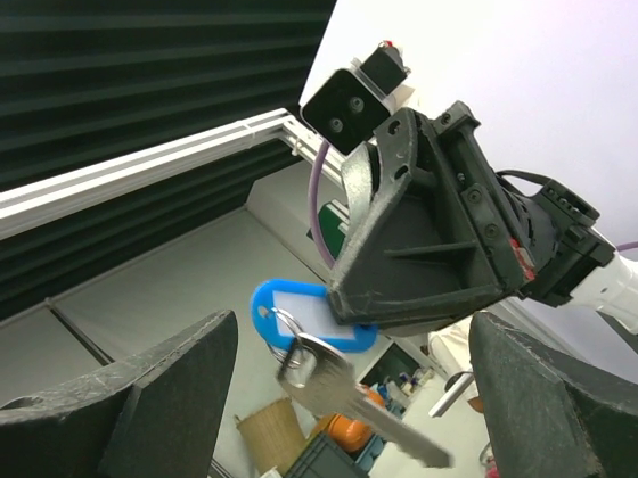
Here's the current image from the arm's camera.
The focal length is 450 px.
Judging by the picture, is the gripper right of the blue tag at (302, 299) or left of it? right
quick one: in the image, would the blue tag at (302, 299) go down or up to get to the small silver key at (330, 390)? down
